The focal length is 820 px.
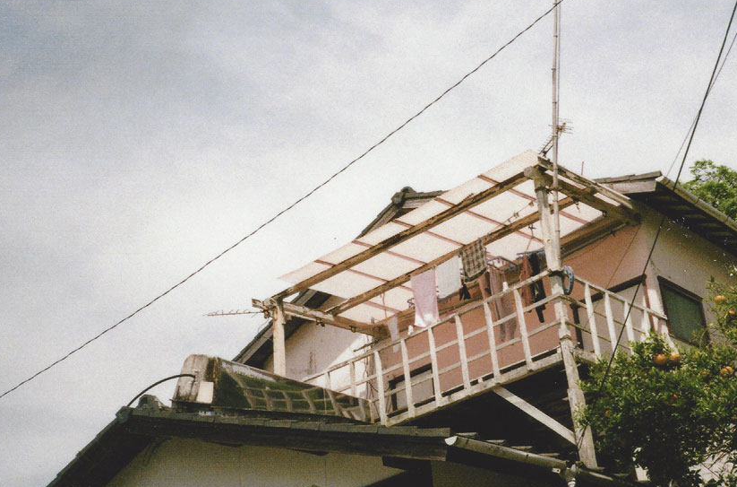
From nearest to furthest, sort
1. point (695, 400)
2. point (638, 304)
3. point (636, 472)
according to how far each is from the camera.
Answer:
point (695, 400) → point (636, 472) → point (638, 304)

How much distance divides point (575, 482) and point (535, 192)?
438cm

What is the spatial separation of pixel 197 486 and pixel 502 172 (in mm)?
6099

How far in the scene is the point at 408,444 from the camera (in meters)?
8.17

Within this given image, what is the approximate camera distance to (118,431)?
432 inches

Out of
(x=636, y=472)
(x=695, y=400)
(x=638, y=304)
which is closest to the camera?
(x=695, y=400)

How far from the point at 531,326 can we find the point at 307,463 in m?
5.14

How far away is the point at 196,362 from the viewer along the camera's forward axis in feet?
35.9

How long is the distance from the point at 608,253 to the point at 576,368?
4.05 metres

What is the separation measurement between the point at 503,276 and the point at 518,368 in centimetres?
322

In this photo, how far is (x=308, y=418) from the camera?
1084cm

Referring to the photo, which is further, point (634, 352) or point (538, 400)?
point (538, 400)

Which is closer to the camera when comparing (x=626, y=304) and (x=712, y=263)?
(x=626, y=304)

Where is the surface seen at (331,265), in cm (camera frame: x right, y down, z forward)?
(-62, 37, 1414)

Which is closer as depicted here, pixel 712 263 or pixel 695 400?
pixel 695 400

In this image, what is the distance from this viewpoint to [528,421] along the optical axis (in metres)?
12.1

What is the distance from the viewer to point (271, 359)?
68.3ft

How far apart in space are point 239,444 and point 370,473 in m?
1.70

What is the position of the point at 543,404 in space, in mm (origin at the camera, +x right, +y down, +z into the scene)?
(2561, 2348, 11871)

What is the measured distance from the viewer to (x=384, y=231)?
13.7 meters

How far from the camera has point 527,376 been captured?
36.5 feet

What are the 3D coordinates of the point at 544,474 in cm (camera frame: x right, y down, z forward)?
(208, 271, 955)

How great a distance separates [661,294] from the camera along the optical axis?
44.0 feet
